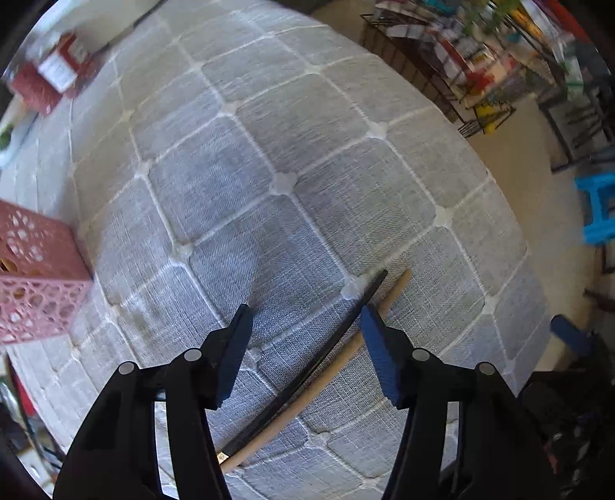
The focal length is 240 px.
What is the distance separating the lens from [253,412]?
11.5 centimetres

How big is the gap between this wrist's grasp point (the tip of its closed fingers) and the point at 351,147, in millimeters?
103

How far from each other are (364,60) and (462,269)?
0.178 metres

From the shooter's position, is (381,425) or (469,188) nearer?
(381,425)

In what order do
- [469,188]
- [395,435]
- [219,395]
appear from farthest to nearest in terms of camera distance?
[469,188] > [395,435] > [219,395]

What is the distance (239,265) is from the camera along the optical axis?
12.5cm

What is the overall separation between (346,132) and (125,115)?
0.183m

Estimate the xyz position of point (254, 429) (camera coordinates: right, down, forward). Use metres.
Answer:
(-0.032, 0.109, 0.113)

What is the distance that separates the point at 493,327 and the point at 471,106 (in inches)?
13.00

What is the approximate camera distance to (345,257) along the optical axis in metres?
0.127

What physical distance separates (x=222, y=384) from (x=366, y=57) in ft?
0.781

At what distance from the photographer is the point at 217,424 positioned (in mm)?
113

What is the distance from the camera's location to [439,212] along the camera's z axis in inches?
5.18

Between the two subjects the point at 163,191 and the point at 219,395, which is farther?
the point at 163,191

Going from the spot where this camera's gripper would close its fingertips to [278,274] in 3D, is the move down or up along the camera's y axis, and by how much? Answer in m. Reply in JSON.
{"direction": "up", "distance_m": 0.022}

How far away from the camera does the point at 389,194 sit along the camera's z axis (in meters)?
0.132

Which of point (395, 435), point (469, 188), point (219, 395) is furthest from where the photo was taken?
point (469, 188)

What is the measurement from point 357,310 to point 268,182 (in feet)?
0.286

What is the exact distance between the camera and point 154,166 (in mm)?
128

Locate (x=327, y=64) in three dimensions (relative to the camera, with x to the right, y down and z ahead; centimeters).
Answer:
(1.6, -14.6, 14.2)

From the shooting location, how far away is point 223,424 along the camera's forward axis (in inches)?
4.45

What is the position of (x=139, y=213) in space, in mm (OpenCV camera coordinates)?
(-109, -25, 125)

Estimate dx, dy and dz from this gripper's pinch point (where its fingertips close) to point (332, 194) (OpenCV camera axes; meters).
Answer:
(0.015, -0.067, 0.000)

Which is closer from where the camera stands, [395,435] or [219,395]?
[219,395]

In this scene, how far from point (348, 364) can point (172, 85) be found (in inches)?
9.48

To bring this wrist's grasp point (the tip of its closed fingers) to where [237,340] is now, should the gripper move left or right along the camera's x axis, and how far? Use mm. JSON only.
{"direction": "left", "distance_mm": 30}

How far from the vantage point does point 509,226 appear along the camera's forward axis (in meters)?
0.134
